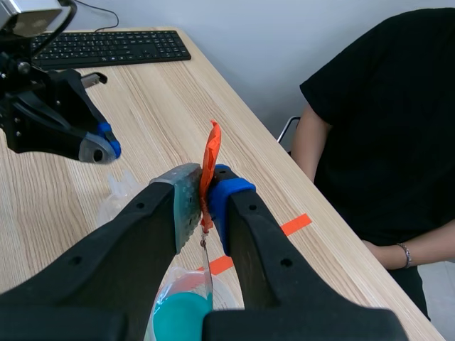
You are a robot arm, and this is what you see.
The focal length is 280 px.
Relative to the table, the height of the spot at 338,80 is 4.4 in.
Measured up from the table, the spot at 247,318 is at 14.0 in.
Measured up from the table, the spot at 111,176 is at 0.0 in.
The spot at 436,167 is 3.7 in above the table.
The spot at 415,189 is 1.4 in above the table.
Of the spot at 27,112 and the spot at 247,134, the spot at 27,112 is higher.
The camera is 15.9 in above the table.
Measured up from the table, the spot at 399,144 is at 3.7 in.
